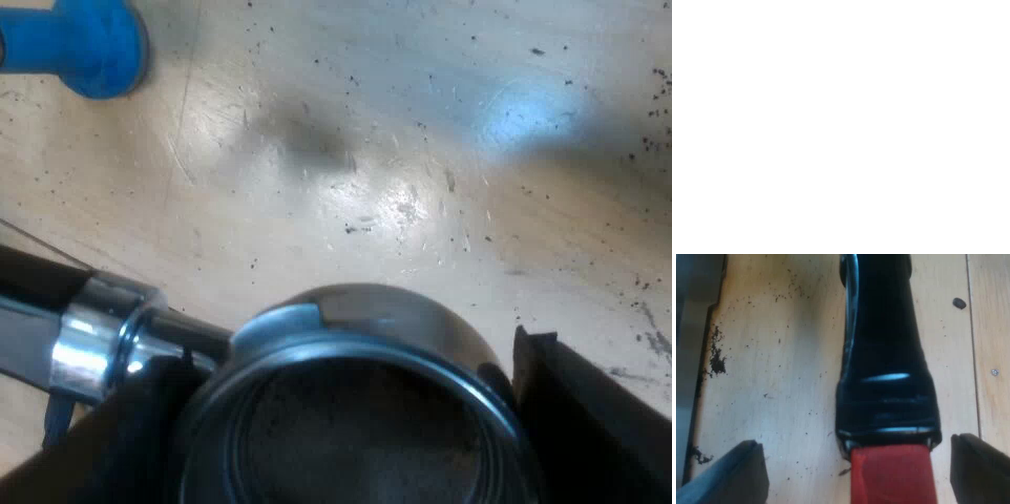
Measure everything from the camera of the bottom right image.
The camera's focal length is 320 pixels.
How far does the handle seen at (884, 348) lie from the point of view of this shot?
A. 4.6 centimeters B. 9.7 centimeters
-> B.
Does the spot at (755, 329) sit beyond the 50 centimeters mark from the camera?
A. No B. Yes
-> A.
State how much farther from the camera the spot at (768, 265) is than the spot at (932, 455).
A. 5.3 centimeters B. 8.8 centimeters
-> A.
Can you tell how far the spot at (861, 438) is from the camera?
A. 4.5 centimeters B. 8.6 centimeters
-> B.
